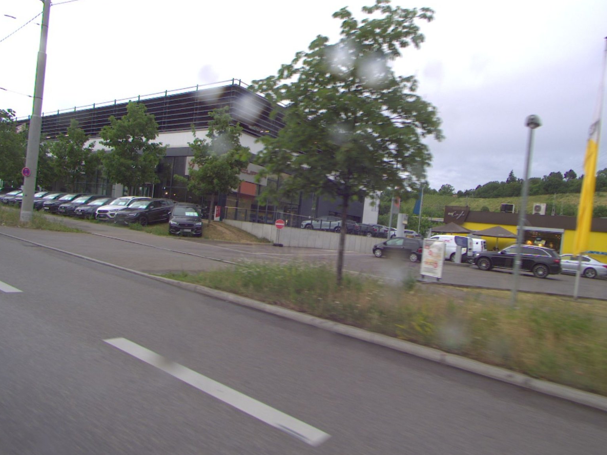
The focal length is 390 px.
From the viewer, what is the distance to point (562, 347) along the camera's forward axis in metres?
5.69

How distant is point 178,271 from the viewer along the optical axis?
10.1 m

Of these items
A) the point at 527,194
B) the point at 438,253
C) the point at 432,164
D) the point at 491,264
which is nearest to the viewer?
the point at 527,194

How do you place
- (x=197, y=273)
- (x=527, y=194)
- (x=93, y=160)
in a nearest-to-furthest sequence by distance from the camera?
(x=527, y=194)
(x=197, y=273)
(x=93, y=160)

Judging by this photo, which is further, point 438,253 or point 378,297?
point 438,253

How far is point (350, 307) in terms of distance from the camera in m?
7.30

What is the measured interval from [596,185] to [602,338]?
794 cm

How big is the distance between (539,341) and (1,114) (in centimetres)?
2627

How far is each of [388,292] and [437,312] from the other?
1.12 metres

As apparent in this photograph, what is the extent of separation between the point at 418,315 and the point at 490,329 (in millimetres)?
1202

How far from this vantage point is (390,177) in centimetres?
794

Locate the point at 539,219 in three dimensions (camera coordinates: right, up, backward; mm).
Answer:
(18601, 650, -29747)

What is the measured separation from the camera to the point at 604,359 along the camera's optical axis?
5.07 meters

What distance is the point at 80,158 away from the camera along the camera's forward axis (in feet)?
119

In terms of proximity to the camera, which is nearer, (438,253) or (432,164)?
(432,164)

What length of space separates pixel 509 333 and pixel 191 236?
1909cm

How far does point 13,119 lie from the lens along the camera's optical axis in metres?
22.5

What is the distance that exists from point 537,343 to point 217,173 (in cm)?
2248

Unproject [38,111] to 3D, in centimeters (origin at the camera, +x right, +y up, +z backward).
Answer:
(-1285, 541, -1983)

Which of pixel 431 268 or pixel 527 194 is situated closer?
pixel 527 194

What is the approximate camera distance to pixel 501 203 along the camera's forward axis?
117 ft

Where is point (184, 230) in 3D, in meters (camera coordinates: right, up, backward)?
(-6.60, -0.17, -22.02)

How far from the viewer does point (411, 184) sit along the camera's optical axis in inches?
365
